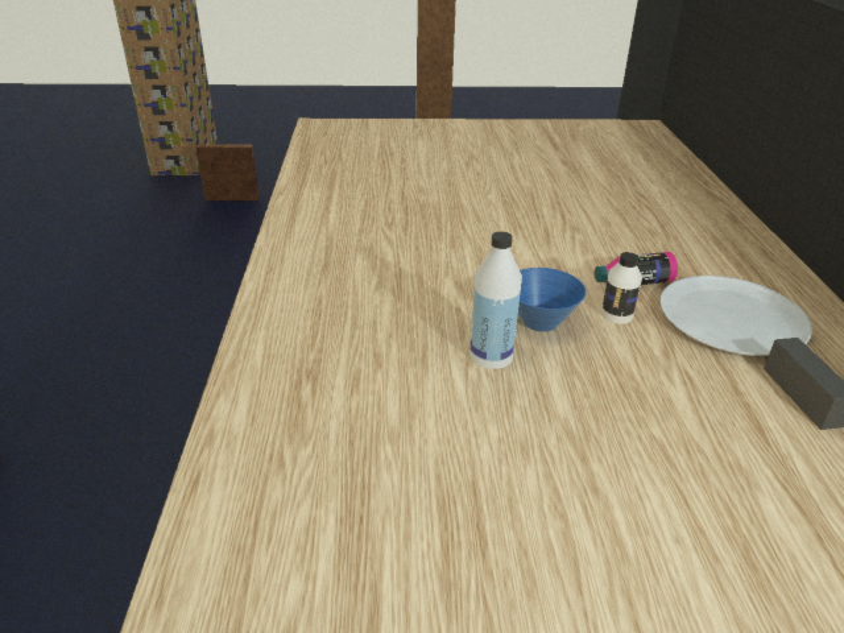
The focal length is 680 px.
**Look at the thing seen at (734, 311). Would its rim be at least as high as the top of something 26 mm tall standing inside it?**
No

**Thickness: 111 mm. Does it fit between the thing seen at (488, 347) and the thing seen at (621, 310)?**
Yes

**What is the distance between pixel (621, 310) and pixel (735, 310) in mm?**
Approximately 220 mm

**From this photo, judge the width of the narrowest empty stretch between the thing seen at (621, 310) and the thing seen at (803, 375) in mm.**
Approximately 220 mm

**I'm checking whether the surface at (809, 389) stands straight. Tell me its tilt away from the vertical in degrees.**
Approximately 0°

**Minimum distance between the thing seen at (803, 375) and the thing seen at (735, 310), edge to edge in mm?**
Approximately 12 mm

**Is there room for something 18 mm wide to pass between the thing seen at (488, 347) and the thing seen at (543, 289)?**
Yes

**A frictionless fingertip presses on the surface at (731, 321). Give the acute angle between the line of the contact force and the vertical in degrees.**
Approximately 0°

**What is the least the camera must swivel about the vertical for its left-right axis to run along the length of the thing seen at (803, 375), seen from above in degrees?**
Approximately 80°

